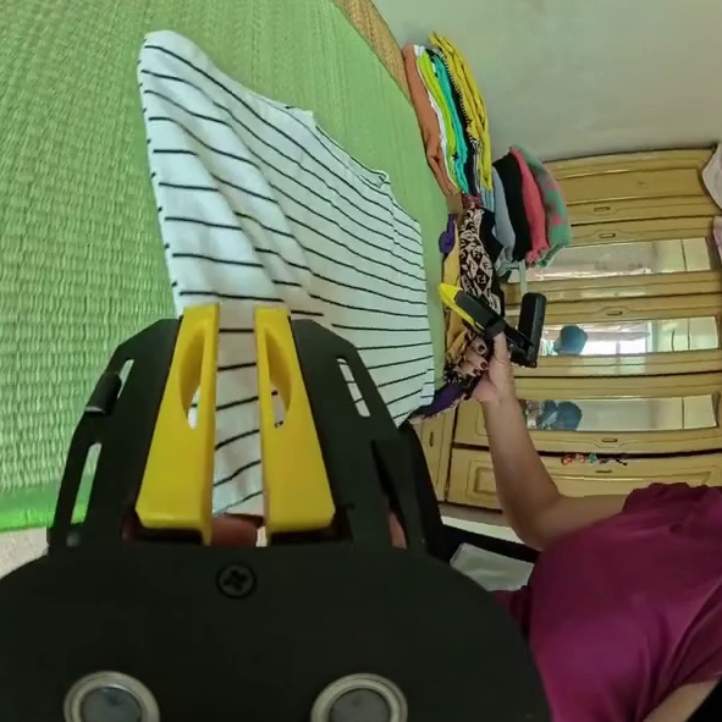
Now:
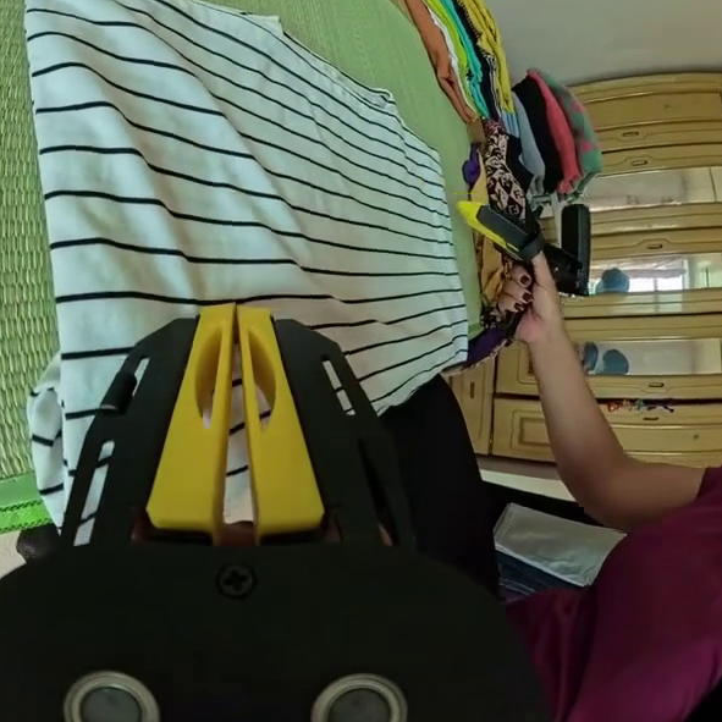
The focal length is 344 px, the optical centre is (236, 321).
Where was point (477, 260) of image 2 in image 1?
[444, 321]
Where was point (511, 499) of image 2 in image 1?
[465, 539]
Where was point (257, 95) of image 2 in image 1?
[295, 183]
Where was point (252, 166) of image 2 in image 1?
[292, 243]
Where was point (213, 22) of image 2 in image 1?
[269, 117]
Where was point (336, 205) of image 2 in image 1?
[342, 273]
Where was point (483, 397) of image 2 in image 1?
[441, 447]
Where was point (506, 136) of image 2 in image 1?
[482, 210]
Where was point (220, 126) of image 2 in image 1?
[274, 211]
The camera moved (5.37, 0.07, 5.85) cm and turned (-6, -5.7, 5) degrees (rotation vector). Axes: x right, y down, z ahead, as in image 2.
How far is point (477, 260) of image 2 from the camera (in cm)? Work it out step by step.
In image 1: (444, 321)
Lens distortion: too large to triangulate
Depth ≈ 58.6 cm
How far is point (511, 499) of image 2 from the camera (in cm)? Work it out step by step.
In image 1: (465, 539)
Lens distortion: too large to triangulate
Depth ≈ 72.8 cm
